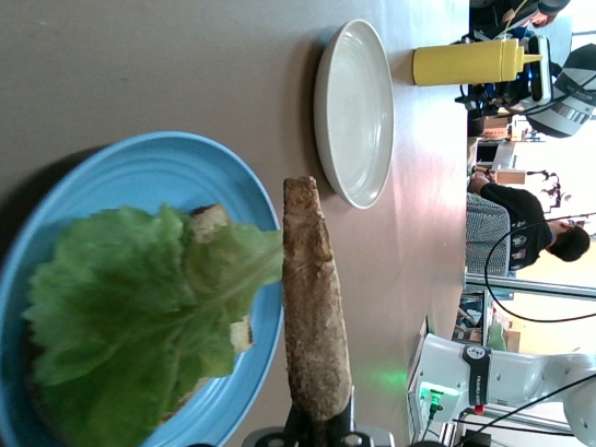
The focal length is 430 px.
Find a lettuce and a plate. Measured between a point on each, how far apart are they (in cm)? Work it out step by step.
Lettuce: at (141, 310), depth ≈ 20.0 cm
Plate: at (141, 168), depth ≈ 22.6 cm
Offset across the image ≈ 7.4 cm
Depth offset = 22.6 − 20.0 = 2.6 cm
Total distance = √(offset across the image² + depth offset²) = √(7.4² + 2.6²) = 7.8 cm
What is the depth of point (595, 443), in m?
0.759
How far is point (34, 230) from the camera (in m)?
0.166
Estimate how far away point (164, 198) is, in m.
0.245
